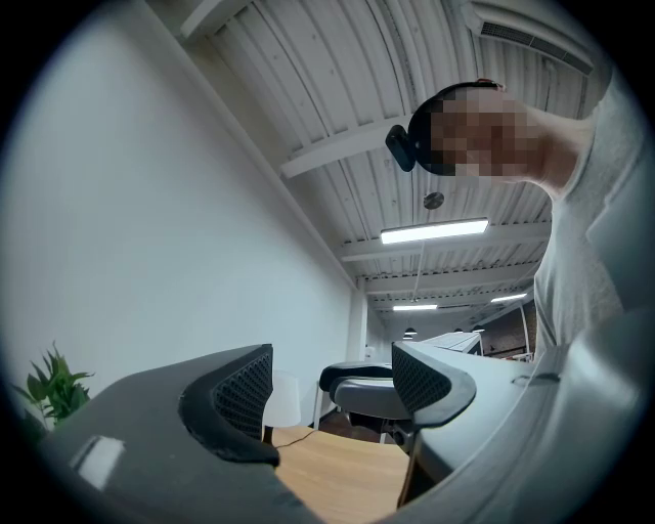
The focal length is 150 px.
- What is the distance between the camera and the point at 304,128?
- Roughly 1.12 m
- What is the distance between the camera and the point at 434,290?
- Roughly 2.73 m
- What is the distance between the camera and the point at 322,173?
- Roughly 1.50 m
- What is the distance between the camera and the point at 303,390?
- Roughly 1.43 m
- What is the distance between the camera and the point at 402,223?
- Roughly 1.93 m
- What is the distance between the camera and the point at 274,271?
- Roughly 1.31 m
